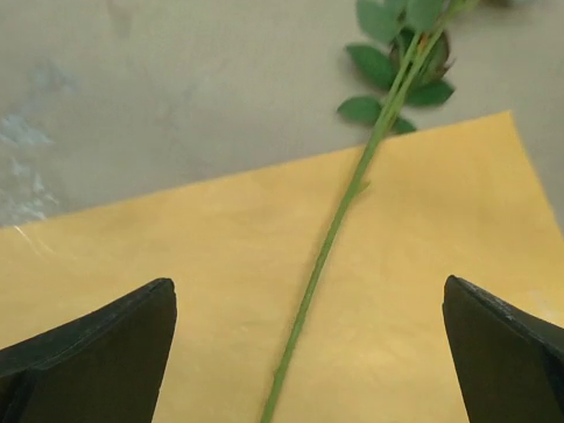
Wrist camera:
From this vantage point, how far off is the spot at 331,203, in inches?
About 11.5 in.
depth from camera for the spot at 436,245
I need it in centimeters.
Close to 29.2 cm.
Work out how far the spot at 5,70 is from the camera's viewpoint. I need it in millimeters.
Somewhere near 292 mm.
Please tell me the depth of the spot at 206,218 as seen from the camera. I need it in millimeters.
That's 278 mm.
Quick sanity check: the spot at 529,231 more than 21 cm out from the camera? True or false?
True
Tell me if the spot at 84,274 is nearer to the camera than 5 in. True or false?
False
